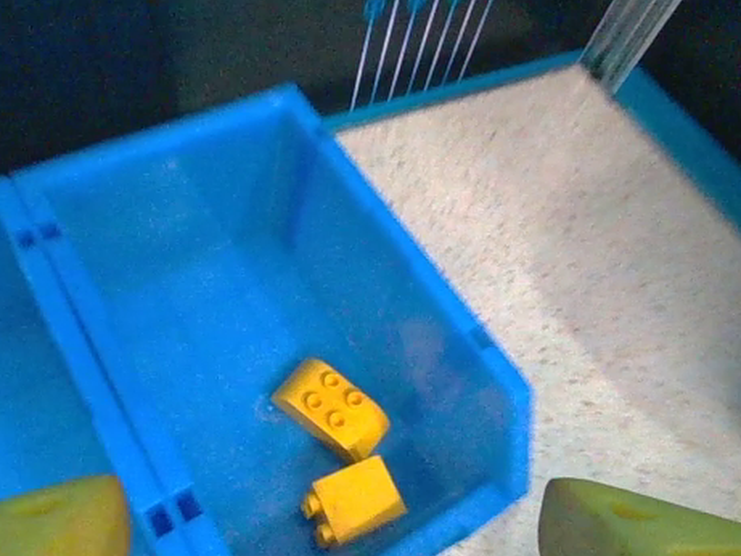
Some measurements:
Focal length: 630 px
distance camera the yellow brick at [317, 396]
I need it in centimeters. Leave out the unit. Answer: 34.3
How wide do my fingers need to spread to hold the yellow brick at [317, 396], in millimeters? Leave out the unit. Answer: 34
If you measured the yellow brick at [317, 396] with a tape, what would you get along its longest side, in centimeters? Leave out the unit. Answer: 5.9
